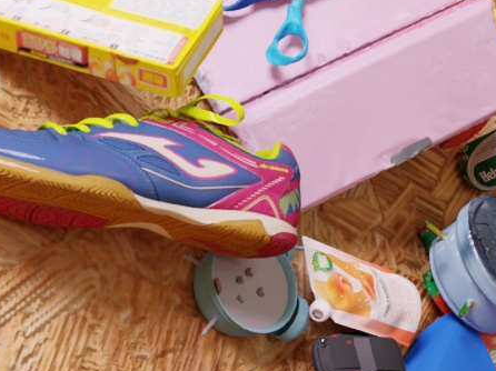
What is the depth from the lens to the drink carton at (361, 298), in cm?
78.6
